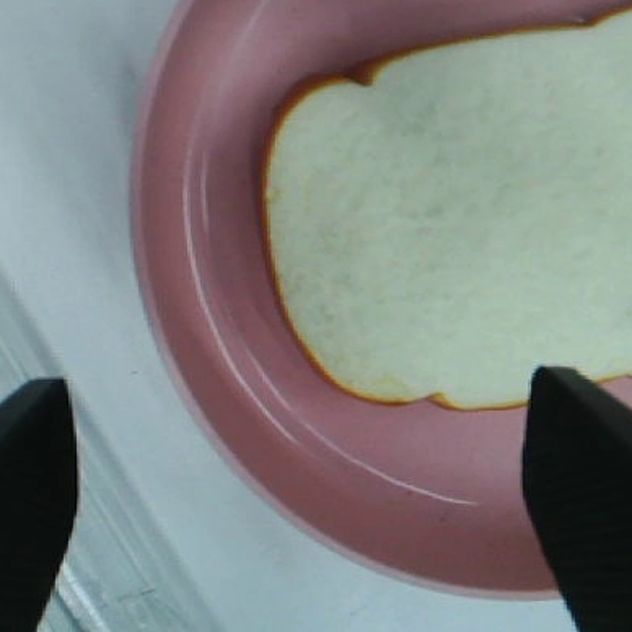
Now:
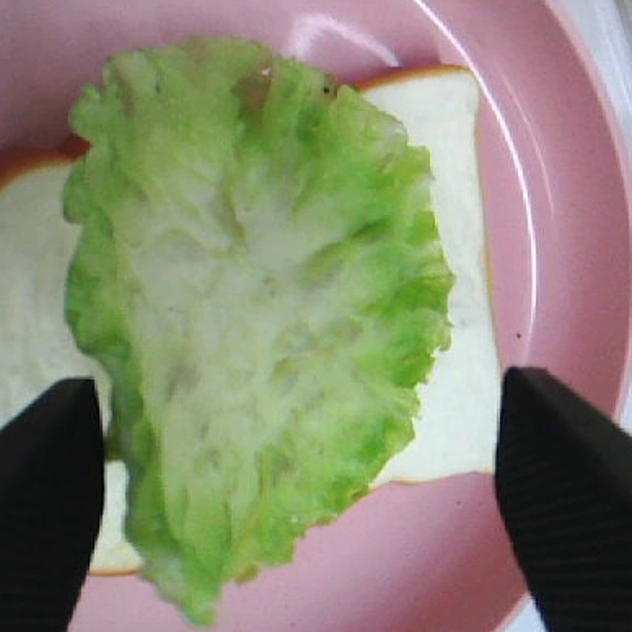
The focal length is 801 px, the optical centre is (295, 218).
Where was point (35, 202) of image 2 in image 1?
[323, 111]
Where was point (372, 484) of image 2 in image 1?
[603, 373]
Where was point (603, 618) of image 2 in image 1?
on the gripper
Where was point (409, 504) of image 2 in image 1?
out of view
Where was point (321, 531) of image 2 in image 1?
hidden
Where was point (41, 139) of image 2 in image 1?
[334, 69]
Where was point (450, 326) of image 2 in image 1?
out of view
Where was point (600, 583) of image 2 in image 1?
on the gripper
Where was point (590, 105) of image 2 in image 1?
out of view
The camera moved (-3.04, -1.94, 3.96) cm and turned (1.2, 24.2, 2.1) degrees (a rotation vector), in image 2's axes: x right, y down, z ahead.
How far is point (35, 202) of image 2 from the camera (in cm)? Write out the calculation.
In image 1: (323, 111)
Lens distortion: small
Corrected for the turn = (323, 111) rotated by (-1.2, -24.2, -2.1) degrees = (-36, 126)
Disparity in y = 126 - 202 = -76 px
Pixels from centre = 126 - 218 = -92 px
Depth = (focal length × move down - pixels from centre × move ahead) / disparity = (801 × (-1.94) - (-92) × 3.96) / (-76) = (-1553.94 - (-364.32)) / (-76) = -1189.62 / (-76) = 15.7 cm
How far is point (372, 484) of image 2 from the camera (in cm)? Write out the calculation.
In image 1: (603, 373)
Lens distortion: small
Corrected for the turn = (603, 373) rotated by (-1.2, -24.2, -2.1) degrees = (257, 375)
Disparity in x = 257 - 372 = -115 px
Pixels from centre = 257 - 295 = -38 px
Depth = (focal length × move right - pixels from centre × move ahead) / disparity = (801 × (-3.04) - (-38) × 3.96) / (-115) = (-2435.04 - (-150.48)) / (-115) = -2284.56 / (-115) = 19.9 cm
